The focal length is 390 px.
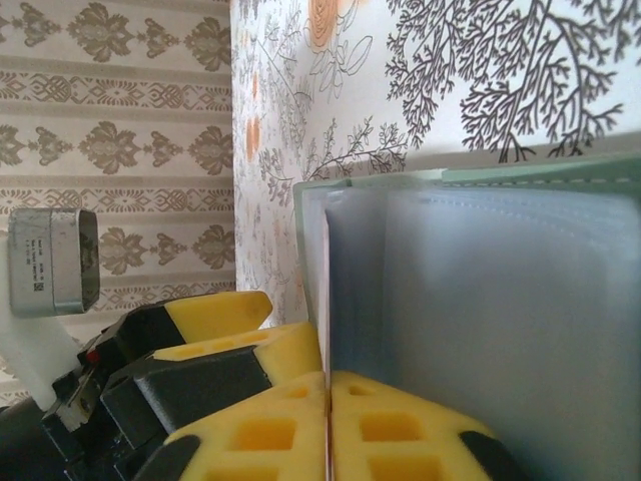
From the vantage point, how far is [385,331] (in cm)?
10.9

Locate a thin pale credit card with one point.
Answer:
(326, 291)

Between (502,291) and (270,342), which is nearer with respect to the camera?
(502,291)

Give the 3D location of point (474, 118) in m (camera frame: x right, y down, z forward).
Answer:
(0.030, -0.024, 0.076)

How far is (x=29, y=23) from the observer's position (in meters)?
0.46

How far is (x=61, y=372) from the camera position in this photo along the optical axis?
0.16m

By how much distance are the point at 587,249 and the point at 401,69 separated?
6.8 centimetres

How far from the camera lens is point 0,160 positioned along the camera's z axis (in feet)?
1.58

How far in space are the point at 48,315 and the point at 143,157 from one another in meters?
0.43

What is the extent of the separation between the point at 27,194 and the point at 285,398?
569 mm

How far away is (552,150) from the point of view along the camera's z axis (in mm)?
60

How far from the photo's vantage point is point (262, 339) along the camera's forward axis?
0.458 ft

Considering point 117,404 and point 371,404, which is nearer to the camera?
point 371,404

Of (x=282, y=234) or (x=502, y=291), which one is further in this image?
(x=282, y=234)

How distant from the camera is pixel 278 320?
0.882 feet

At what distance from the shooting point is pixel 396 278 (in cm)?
10.2

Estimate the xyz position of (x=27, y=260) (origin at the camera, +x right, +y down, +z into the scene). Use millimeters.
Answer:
(-110, 7, 143)
